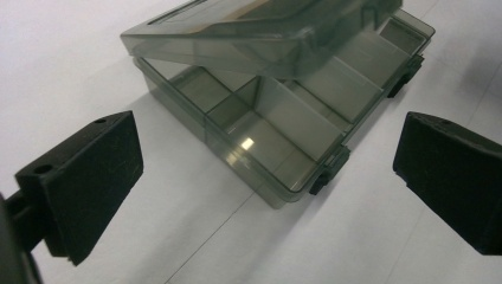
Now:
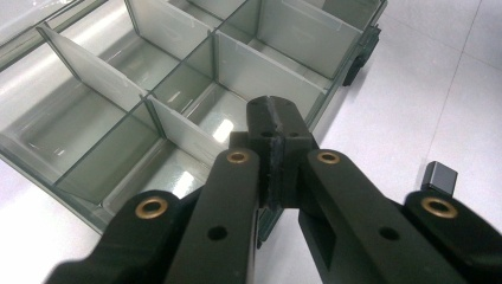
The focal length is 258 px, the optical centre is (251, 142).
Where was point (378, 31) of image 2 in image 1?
[421, 59]
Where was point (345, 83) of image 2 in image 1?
[389, 95]
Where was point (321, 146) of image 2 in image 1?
[367, 137]
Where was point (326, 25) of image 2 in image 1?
[384, 48]
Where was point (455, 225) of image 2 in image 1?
on the gripper
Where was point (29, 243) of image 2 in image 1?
[157, 161]
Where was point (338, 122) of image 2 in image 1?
[381, 123]
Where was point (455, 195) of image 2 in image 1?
hidden
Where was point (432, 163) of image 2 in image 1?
hidden
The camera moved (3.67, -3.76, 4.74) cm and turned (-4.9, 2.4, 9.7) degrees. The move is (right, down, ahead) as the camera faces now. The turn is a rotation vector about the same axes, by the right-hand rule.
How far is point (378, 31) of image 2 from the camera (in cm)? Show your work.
Same point in image 1: (421, 59)
Lens distortion: small
Without the rotation = (421, 59) rotated by (4.9, -2.4, -9.7) degrees = (393, 9)
Disparity in y = 9 - 31 = -22 px
Pixels from centre = 9 - 142 = -133 px
Depth = (focal length · move down - pixels from centre · move ahead) / disparity = (258 · (-3.76) - (-133) · 4.74) / (-22) = (-970.08 - (-630.42)) / (-22) = -339.66 / (-22) = 15.4 cm
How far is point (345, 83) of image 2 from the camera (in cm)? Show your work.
Same point in image 1: (389, 95)
Lens distortion: small
Without the rotation = (389, 95) rotated by (4.9, -2.4, -9.7) degrees = (367, 51)
Disparity in y = 51 - 83 = -32 px
Pixels from centre = 51 - 142 = -91 px
Depth = (focal length · move down - pixels from centre · move ahead) / disparity = (258 · (-3.76) - (-91) · 4.74) / (-32) = (-970.08 - (-431.34)) / (-32) = -538.74 / (-32) = 16.8 cm
